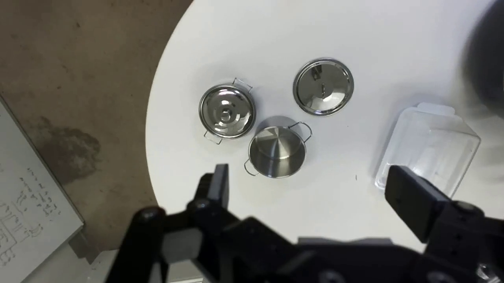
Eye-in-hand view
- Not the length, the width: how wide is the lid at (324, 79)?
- Approximately 10 centimeters
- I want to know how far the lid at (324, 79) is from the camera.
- Approximately 49 centimeters
